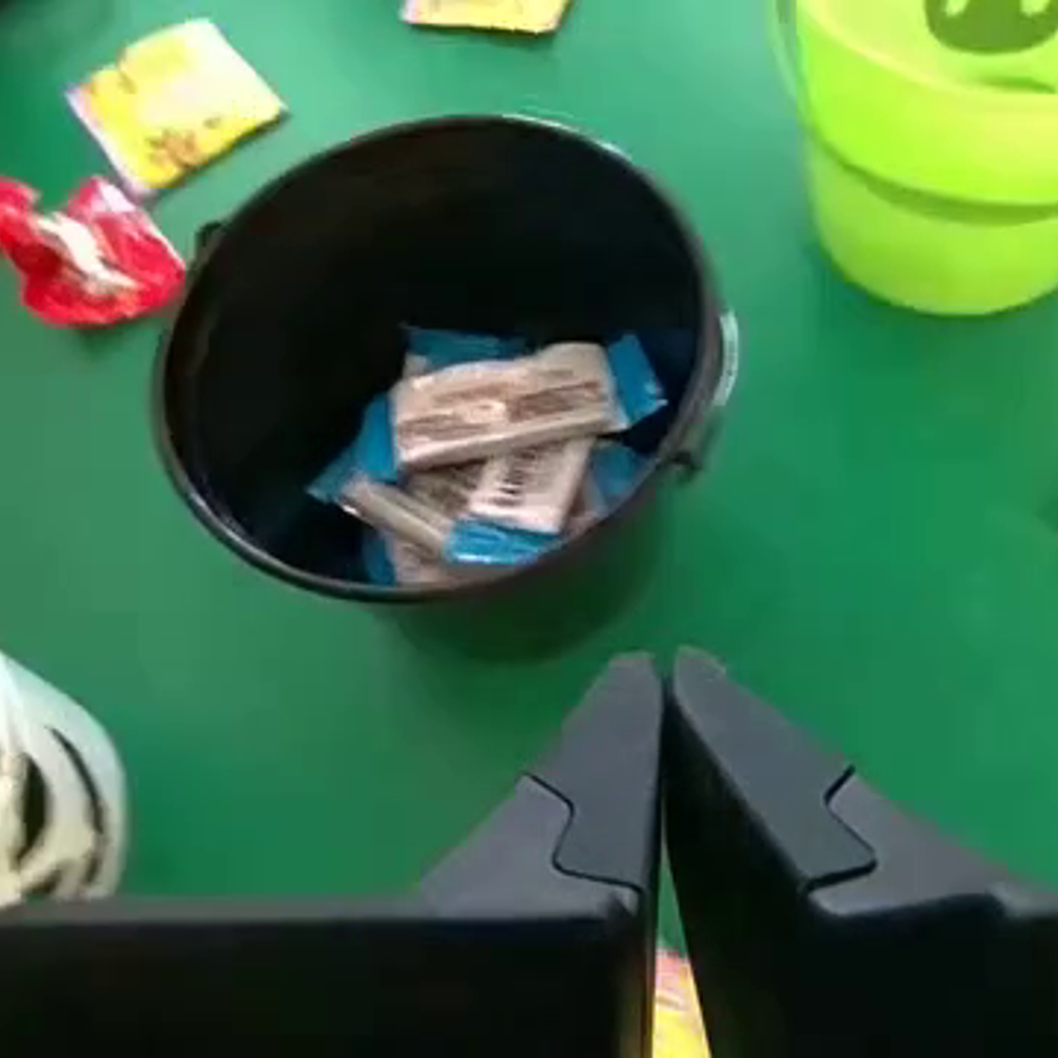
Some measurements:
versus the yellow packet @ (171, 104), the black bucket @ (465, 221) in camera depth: closer
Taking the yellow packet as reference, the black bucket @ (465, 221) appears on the right side in the photo.
